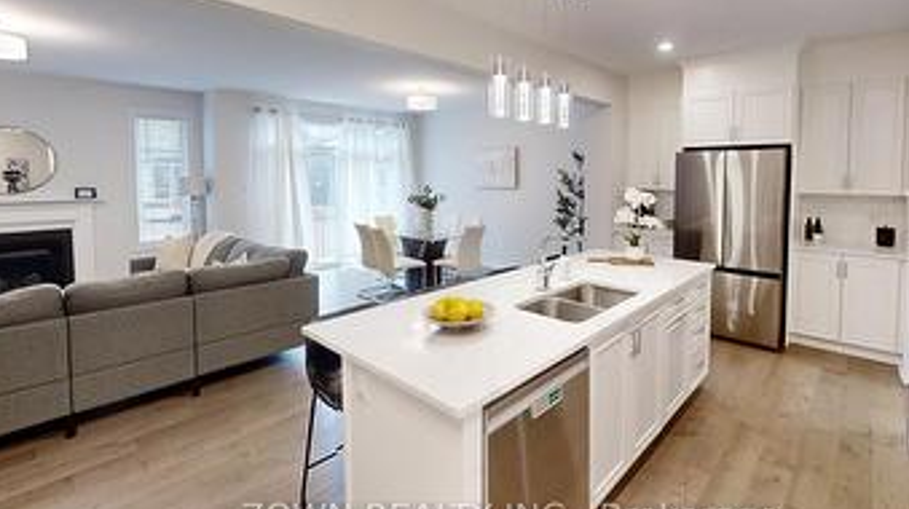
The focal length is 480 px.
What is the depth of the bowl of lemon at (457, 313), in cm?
184.7
